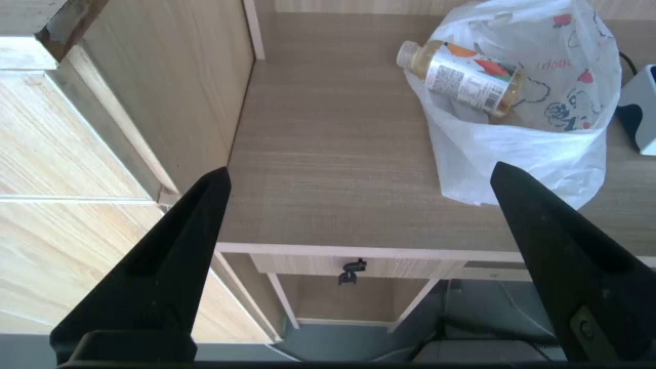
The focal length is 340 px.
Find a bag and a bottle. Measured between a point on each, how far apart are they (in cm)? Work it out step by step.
Bag: pixel (549, 36), depth ≈ 46.4 cm
Bottle: pixel (482, 81), depth ≈ 44.2 cm
Offset in the image plane ≈ 12.5 cm
Depth offset = 46.4 − 44.2 = 2.2 cm
Total distance = √(offset in the image plane² + depth offset²) = √(12.5² + 2.2²) = 12.7 cm
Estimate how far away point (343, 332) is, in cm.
96.8
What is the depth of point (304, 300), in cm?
90.7
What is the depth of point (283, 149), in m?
0.446
